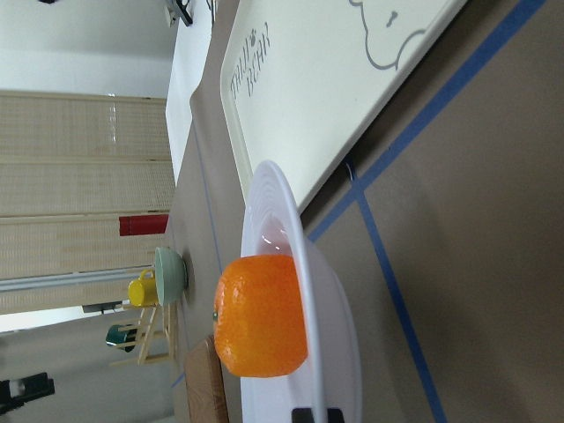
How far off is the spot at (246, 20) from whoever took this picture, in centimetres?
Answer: 47.0
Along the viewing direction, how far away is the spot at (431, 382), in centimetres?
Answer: 23.4
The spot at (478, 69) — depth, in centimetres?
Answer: 19.2
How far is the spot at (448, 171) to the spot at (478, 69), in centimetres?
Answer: 5.2
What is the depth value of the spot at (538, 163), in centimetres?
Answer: 17.1
